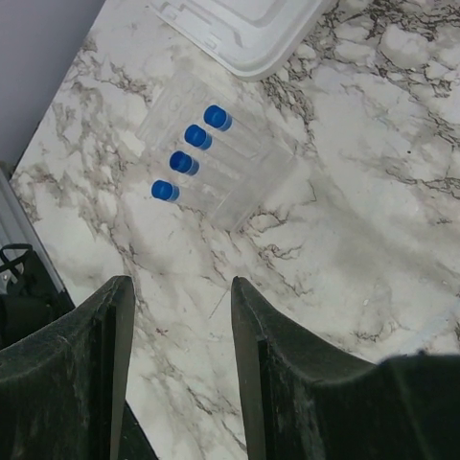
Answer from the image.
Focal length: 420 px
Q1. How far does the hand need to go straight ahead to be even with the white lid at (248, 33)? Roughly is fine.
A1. Around 27 cm.

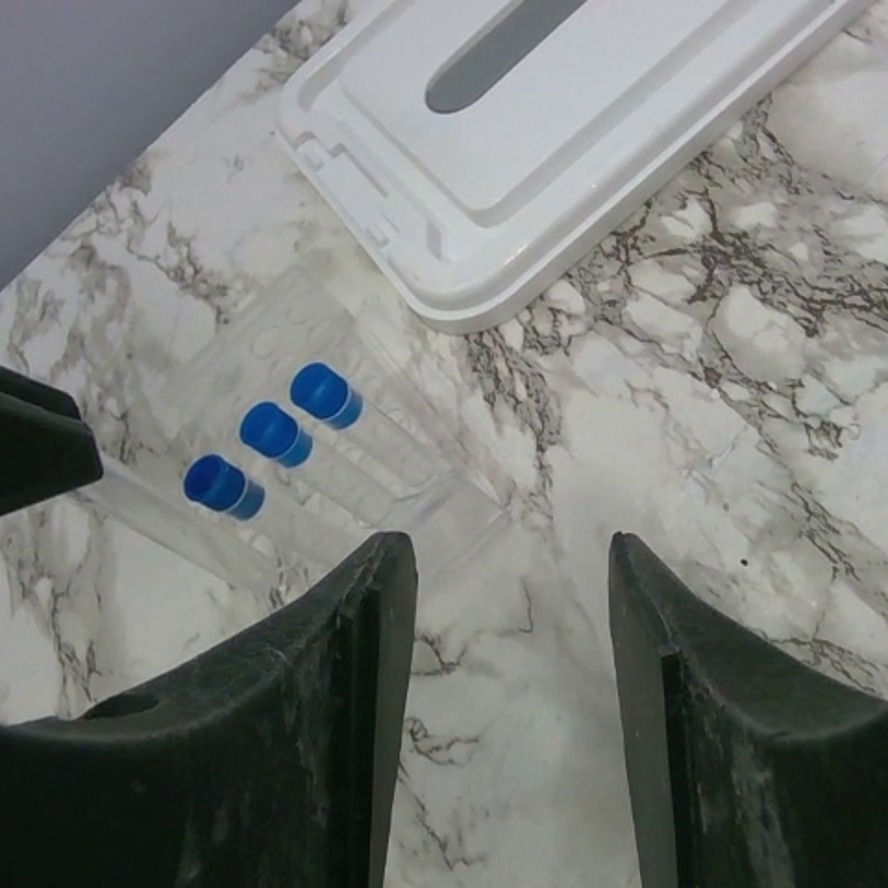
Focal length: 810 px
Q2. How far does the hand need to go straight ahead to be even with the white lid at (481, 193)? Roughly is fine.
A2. Around 20 cm.

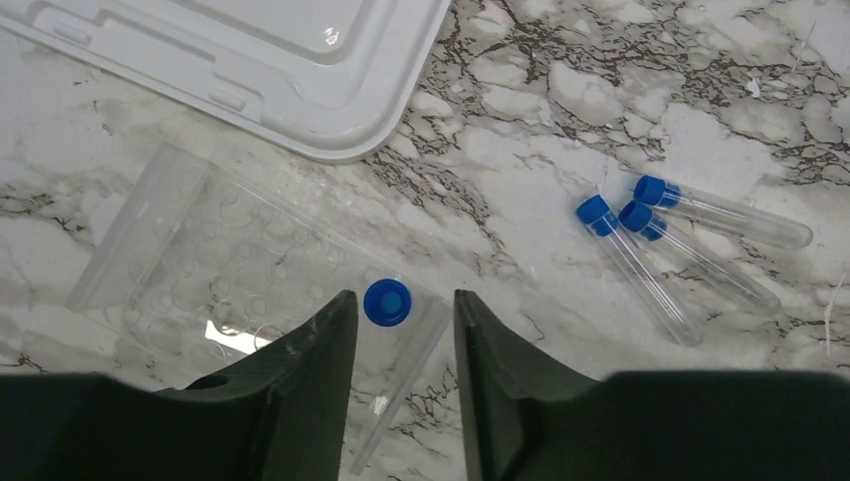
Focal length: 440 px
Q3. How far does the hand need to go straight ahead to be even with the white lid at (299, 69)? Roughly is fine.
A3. Around 10 cm.

